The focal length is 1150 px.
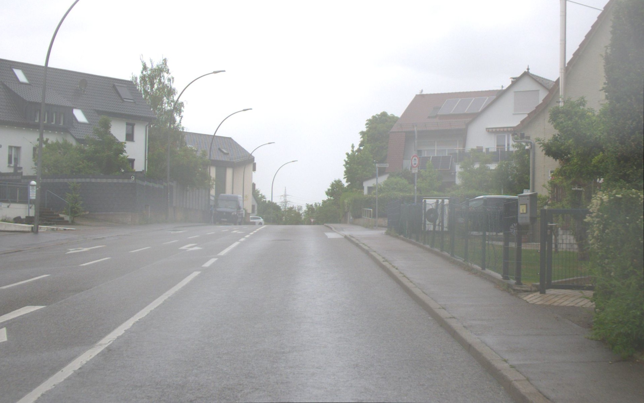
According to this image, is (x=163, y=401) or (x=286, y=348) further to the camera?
(x=286, y=348)

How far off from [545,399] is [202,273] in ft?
43.9

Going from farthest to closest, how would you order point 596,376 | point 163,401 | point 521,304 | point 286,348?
point 521,304 > point 286,348 > point 596,376 > point 163,401

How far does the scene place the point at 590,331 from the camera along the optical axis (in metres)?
11.2

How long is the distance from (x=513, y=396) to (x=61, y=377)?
357 centimetres

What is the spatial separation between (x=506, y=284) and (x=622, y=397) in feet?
28.5

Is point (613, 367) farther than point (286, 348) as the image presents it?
No

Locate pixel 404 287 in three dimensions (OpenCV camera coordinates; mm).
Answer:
(1257, 1338, 17162)

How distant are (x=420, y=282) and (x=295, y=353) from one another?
6814mm

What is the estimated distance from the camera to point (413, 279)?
58.4 feet

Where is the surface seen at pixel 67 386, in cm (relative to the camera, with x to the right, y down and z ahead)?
(-192, 143, 875)

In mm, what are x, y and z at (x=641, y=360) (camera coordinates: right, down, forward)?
(2539, 1276, 9061)

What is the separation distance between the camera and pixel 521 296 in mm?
14931

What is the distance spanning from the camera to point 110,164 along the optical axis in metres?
65.4

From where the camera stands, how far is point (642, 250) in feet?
30.4

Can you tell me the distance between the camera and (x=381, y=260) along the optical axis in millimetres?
24166

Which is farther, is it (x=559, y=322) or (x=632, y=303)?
(x=559, y=322)

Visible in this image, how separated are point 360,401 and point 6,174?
6205 cm

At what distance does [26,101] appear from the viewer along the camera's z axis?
77.3 m

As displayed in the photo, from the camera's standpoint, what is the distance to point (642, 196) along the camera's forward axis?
31.8 feet

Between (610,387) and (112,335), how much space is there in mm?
5650

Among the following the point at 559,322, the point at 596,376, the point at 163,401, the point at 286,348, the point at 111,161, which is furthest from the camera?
the point at 111,161

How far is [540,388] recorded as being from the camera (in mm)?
8057
